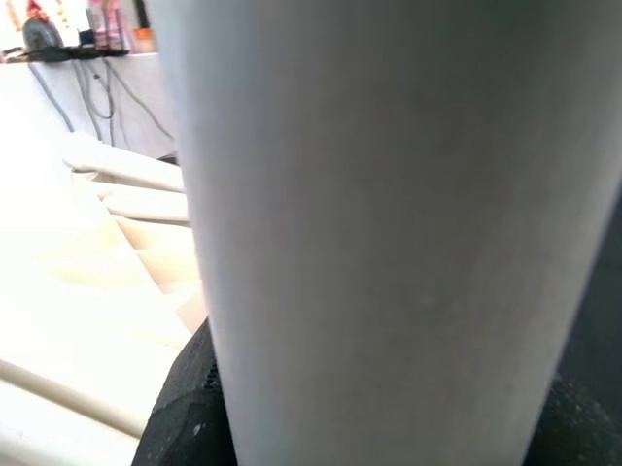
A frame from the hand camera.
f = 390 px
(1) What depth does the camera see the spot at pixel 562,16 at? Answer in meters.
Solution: ~0.047 m.
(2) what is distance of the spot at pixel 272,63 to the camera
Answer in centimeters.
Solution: ~5.2 cm.
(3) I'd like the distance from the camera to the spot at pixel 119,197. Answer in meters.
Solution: ~0.380 m.
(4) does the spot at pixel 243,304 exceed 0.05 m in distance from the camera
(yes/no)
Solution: Yes.
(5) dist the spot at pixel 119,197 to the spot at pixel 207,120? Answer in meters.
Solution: ~0.365 m.
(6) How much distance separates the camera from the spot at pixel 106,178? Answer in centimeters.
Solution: ~45.8 cm.
